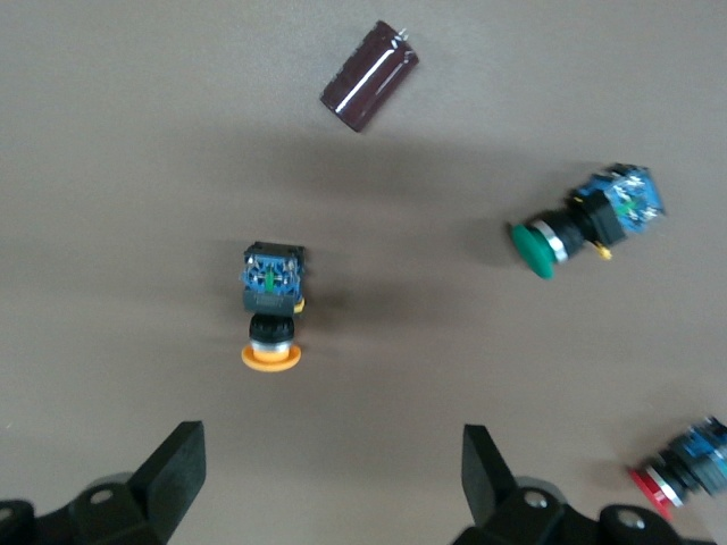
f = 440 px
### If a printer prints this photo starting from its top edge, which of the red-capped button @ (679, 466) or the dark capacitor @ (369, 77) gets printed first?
The dark capacitor

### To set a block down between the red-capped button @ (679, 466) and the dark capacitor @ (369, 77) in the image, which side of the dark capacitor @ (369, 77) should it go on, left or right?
Right

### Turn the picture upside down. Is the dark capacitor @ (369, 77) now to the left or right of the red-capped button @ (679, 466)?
Right

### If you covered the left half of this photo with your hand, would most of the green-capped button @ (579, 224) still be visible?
Yes

